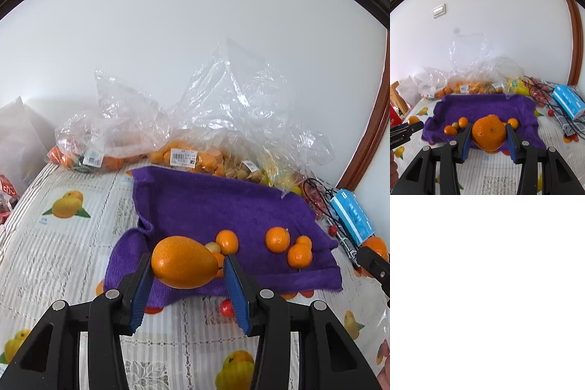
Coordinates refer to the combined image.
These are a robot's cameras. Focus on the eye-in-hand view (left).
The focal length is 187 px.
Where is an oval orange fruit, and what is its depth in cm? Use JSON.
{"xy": [184, 261], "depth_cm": 10.0}
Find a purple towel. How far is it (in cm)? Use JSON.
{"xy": [222, 206], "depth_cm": 33.8}
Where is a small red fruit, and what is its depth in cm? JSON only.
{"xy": [226, 308], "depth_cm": 19.0}
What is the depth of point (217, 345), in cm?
17.0
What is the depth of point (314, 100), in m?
0.379
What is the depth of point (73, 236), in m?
0.227
